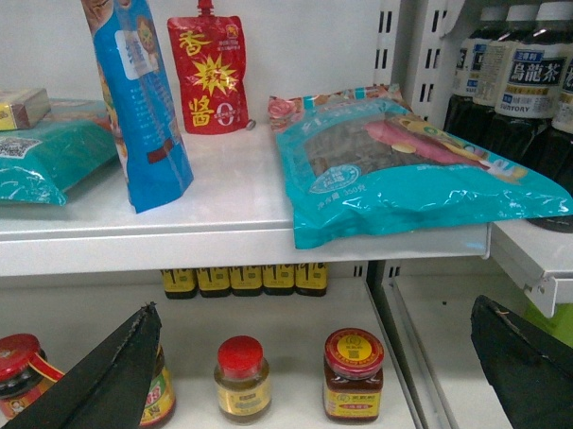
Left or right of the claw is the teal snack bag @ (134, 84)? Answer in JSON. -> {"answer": "left"}
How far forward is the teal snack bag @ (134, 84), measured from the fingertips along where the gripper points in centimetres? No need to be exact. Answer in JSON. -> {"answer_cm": 23}
